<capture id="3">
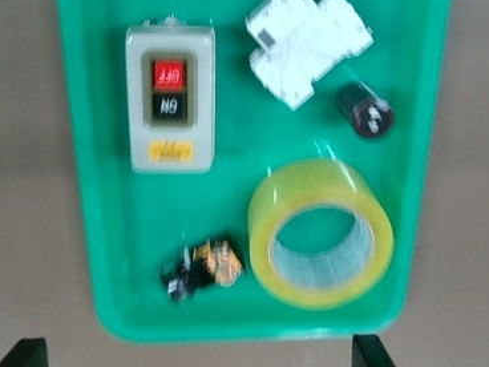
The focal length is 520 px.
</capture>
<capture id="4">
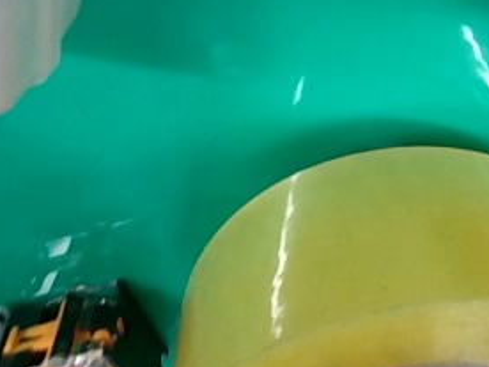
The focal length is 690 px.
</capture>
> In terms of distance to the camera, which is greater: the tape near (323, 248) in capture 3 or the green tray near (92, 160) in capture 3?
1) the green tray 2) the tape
2) the tape
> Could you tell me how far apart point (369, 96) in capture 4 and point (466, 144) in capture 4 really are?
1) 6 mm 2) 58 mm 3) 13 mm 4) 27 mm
4) 27 mm
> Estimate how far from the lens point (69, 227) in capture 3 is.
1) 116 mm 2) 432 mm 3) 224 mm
2) 432 mm
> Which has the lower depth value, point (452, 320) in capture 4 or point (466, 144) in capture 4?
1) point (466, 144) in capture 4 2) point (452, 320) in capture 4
2) point (452, 320) in capture 4
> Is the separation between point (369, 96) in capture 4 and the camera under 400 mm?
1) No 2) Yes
2) Yes
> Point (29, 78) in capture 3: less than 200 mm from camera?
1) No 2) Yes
1) No
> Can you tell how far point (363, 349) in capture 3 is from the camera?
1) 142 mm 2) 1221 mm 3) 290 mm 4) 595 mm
1) 142 mm
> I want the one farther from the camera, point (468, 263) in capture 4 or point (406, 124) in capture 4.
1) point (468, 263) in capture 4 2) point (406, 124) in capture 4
2) point (406, 124) in capture 4
